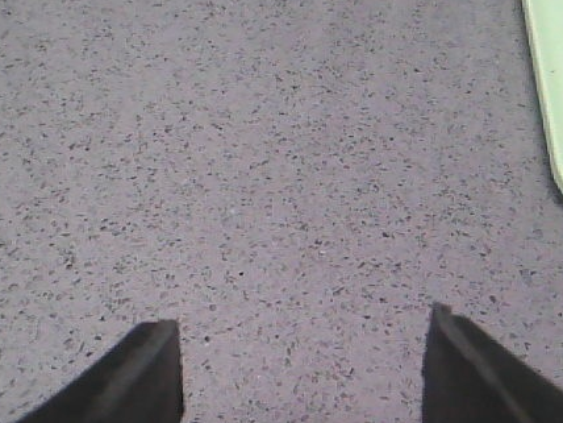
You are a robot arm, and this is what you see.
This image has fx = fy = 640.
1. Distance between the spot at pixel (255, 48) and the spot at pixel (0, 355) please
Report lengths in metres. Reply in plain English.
The segment joining the spot at pixel (255, 48) and the spot at pixel (0, 355) has a length of 0.205 m.
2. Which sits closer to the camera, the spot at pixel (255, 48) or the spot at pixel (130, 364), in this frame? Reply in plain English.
Looking at the spot at pixel (255, 48) and the spot at pixel (130, 364), what sits nearer the lens is the spot at pixel (130, 364).
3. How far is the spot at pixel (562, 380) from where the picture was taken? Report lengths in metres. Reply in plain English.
The scene depth at the spot at pixel (562, 380) is 0.256 m.
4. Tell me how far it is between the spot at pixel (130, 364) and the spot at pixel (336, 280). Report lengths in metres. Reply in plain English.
distance from the spot at pixel (130, 364) to the spot at pixel (336, 280) is roughly 0.180 m
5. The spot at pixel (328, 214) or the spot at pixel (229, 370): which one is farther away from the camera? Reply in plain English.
Between the spot at pixel (328, 214) and the spot at pixel (229, 370), the greater distance from the camera belongs to the spot at pixel (328, 214).
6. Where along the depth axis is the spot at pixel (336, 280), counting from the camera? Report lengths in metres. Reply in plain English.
The z-distance from the camera to the spot at pixel (336, 280) is 0.272 m.
